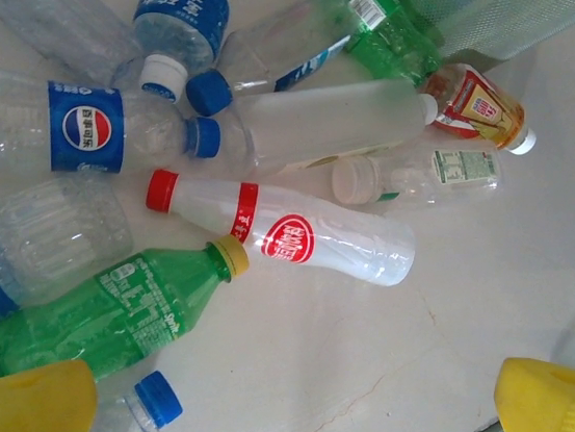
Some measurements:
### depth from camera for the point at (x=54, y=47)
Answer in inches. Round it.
The camera is 11 inches from the point at (x=54, y=47).

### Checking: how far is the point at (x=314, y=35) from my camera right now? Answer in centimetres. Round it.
Approximately 34 centimetres.

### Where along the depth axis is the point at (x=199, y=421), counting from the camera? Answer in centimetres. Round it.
29 centimetres from the camera.

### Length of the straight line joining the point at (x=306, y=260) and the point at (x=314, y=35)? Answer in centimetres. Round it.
approx 19 centimetres

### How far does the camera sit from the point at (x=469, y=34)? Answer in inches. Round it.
15 inches from the camera.

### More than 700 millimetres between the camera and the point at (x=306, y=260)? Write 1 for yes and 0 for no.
0

